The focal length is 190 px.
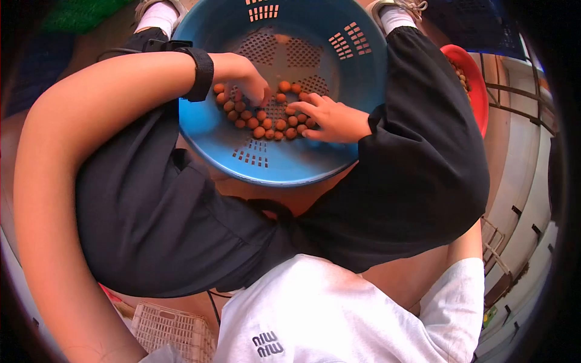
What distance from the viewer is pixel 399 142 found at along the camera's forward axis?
0.428 ft

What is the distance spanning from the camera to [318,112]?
0.878ft

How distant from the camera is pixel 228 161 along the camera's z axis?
28.9 cm

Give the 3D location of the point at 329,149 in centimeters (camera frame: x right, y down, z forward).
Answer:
(9.7, -5.9, 34.3)

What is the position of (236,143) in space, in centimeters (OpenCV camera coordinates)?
(-7.9, -6.9, 33.9)

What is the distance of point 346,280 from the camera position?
22.5 centimetres

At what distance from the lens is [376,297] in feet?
0.610

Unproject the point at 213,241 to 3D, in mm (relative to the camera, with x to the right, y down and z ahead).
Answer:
(-59, 55, 154)

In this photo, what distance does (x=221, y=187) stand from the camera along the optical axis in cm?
43.1

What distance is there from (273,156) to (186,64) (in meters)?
0.240

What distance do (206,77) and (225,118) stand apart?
0.671 feet

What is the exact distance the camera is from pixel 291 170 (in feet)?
1.051

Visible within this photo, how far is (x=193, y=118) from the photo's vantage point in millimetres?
274

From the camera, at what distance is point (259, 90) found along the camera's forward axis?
0.861ft

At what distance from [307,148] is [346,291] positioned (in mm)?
266
